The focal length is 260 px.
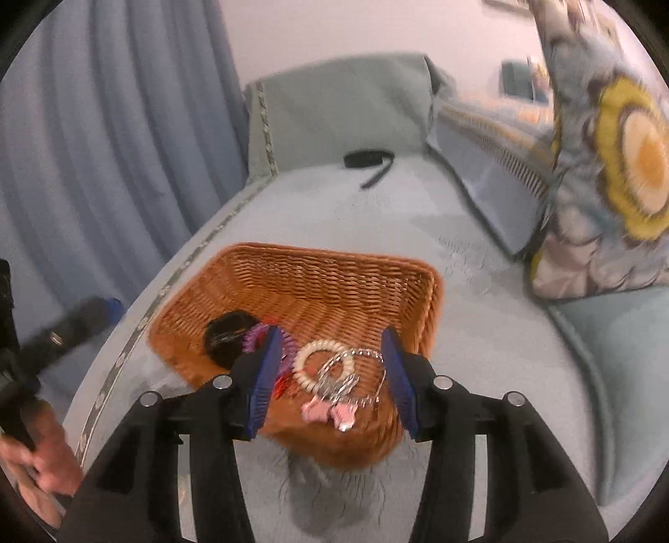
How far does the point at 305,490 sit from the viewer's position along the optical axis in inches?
5.85

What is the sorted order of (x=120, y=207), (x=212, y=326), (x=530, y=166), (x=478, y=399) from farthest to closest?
(x=120, y=207) > (x=530, y=166) > (x=212, y=326) > (x=478, y=399)

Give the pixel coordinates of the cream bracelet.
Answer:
[322, 364]

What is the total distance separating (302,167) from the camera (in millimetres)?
974

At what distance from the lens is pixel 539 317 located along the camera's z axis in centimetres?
23.9

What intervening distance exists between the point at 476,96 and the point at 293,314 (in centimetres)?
87.9

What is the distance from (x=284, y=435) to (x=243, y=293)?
0.782 feet

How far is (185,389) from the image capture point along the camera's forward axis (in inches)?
9.52

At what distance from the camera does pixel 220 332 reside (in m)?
0.23

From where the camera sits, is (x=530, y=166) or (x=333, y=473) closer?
(x=333, y=473)

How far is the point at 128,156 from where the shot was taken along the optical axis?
1.600ft

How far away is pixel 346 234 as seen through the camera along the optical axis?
17.90 inches

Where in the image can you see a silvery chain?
(347, 380)

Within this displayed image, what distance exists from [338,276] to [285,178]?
2.347 ft

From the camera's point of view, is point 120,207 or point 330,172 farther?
point 330,172

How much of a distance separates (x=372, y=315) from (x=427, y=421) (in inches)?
8.17

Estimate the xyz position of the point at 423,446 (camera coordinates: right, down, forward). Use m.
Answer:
(0.073, 0.142, 0.165)

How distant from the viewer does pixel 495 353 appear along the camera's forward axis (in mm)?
219

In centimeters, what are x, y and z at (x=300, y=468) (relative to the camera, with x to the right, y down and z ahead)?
(-2.7, 16.3, 16.5)
